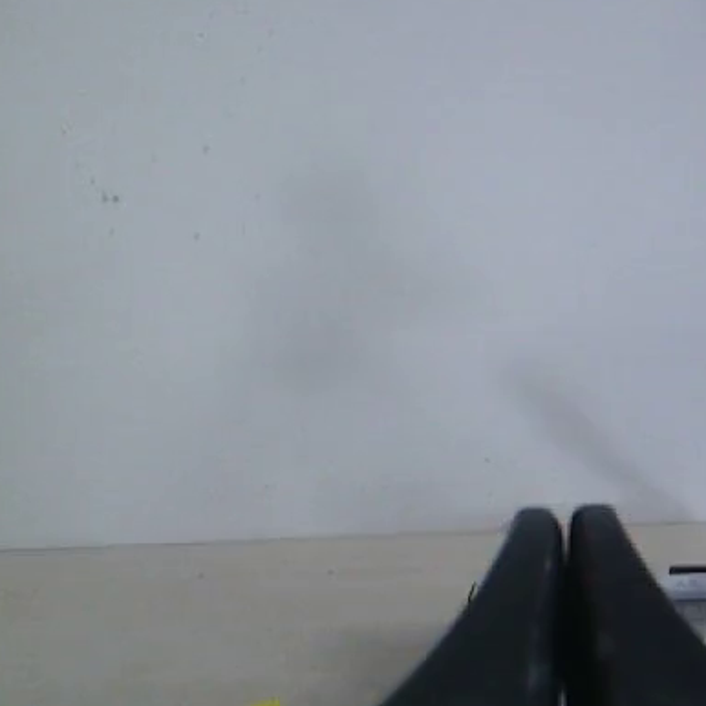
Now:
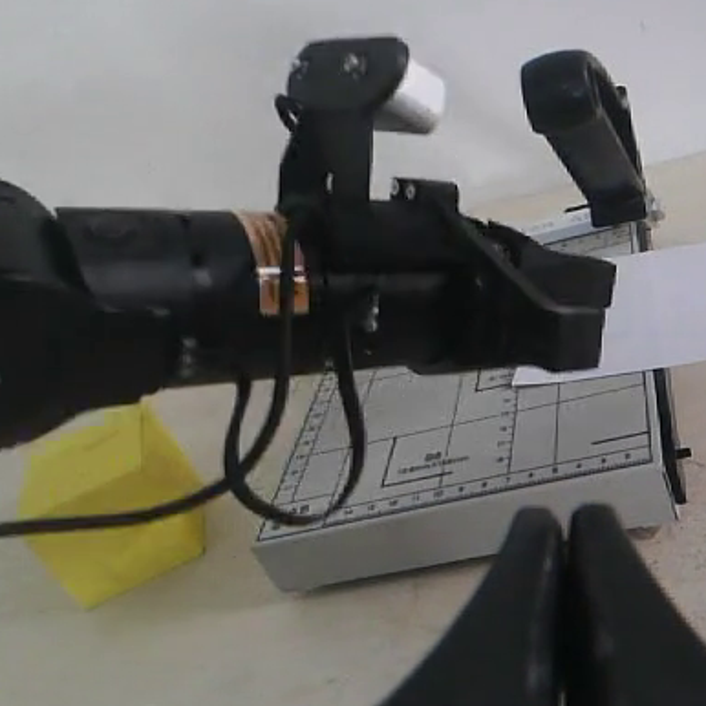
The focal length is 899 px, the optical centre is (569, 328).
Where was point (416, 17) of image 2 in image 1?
[563, 366]
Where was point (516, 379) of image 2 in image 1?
out of view
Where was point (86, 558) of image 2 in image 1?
out of view
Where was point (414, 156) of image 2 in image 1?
[534, 473]
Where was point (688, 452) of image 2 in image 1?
out of view
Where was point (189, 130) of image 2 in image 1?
[347, 420]
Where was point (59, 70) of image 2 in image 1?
[255, 356]
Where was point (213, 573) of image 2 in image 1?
out of view
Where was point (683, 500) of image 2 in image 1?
out of view
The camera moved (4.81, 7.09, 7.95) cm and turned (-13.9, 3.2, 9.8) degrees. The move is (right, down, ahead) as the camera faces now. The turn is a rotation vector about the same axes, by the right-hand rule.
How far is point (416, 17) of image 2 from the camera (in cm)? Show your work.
Same point in image 1: (563, 366)
Lens distortion: small
Without the rotation = (563, 366) rotated by (13.9, -3.2, -9.8) degrees = (500, 151)
Parallax in y = 151 - 17 = 134 px
Pixels from centre = 151 - 328 = -177 px
Depth = (focal length · move down - pixels from centre · move ahead) / parallax = (899 · 7.09 - (-177) · 7.95) / 134 = (6373.91 - (-1407.15)) / 134 = 7781.06 / 134 = 58.1 cm
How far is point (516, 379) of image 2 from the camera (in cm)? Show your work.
Same point in image 1: out of view, so can't triangulate
Estimated depth ≈ 42.3 cm
